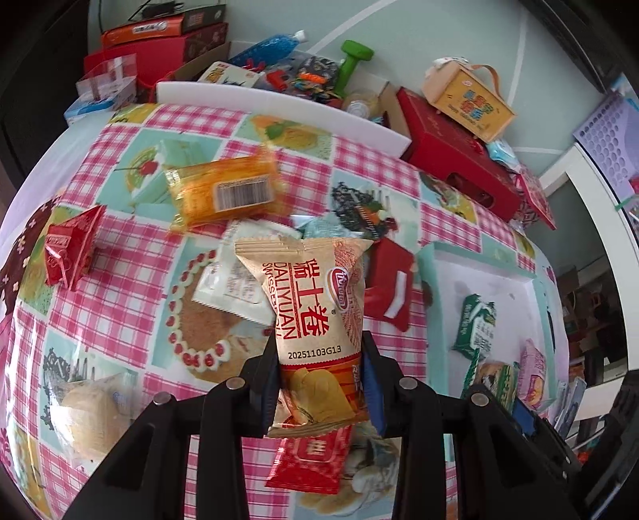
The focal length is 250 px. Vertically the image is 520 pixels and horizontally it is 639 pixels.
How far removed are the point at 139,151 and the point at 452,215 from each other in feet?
1.357

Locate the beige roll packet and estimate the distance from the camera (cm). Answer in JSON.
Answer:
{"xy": [316, 320], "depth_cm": 9.2}

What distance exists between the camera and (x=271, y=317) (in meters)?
0.181

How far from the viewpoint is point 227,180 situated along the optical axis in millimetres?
174

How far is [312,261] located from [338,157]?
22.3 centimetres

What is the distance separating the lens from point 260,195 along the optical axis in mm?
191

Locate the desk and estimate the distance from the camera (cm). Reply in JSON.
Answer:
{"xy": [120, 280], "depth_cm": 15.8}

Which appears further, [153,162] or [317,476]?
[153,162]

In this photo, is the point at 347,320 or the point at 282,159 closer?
the point at 347,320

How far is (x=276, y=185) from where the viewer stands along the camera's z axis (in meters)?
0.203

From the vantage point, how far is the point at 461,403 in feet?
0.219

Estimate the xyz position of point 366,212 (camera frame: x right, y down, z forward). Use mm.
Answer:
(53, -69, 264)

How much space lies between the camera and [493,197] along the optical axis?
0.426 metres

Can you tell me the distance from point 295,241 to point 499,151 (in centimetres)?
62.3

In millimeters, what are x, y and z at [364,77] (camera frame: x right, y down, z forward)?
(111, -480, 445)

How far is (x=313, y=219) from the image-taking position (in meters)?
0.211

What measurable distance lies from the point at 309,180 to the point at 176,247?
0.152 meters

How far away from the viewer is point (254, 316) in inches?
7.15

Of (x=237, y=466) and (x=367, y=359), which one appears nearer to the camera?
(x=237, y=466)
